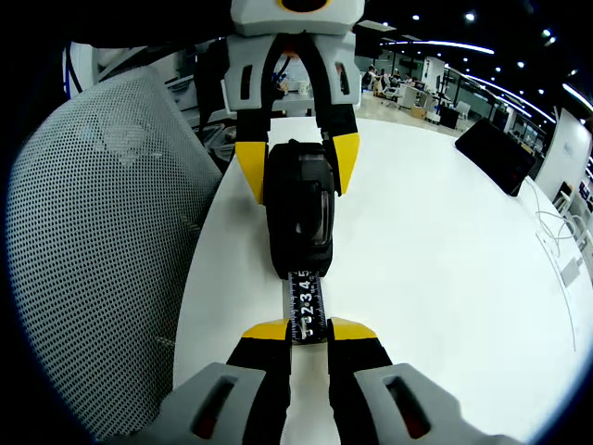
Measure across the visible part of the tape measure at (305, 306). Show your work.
Real span ~ 2.2 cm
Edges: (290, 308), (323, 305)
Span in the image = sqrt((323 - 290)**2 + (308 - 305)**2) = 33 px
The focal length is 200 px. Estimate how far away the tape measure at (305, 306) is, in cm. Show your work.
Depth = focal length * real span / span in the image = 200 * 2.2 / 33 = 13.3 cm
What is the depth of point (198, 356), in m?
0.10
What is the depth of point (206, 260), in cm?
16.1
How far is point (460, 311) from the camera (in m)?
0.12
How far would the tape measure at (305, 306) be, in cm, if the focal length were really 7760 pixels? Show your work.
Depth = focal length * real span / span in the image = 7760 * 2.2 / 33 = 517.3 cm
